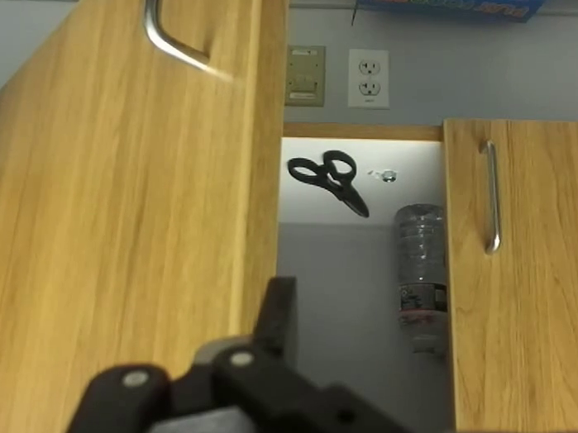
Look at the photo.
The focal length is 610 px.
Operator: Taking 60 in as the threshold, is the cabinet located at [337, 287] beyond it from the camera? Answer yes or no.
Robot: no
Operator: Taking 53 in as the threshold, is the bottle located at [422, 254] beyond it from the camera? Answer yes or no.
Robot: no
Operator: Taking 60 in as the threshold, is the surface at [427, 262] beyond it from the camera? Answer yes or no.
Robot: no
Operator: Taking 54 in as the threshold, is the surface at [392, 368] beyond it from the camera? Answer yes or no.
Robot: no
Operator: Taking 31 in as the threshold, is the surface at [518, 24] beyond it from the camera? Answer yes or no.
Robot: yes
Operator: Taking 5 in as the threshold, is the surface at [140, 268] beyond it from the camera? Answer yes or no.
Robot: yes
